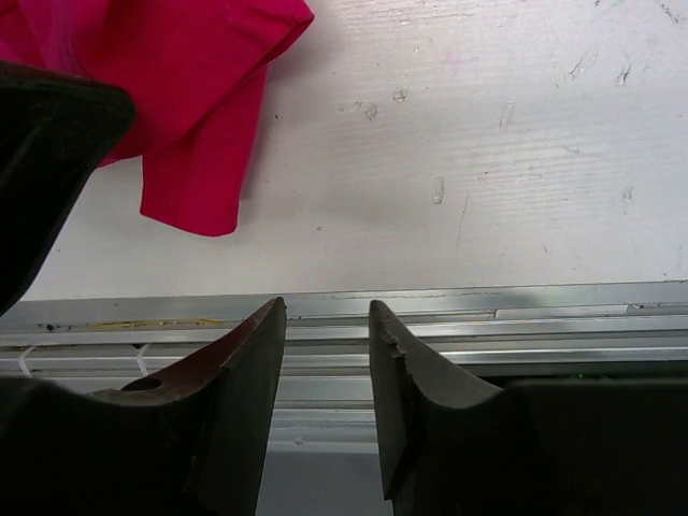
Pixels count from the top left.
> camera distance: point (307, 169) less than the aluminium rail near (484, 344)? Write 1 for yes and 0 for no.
1
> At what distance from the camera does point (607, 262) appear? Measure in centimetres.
22.4
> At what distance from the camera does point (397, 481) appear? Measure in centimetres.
8.2
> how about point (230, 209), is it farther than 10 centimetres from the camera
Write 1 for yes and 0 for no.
1
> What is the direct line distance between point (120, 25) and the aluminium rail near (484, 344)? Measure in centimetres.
24.1
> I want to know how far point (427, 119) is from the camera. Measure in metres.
0.205
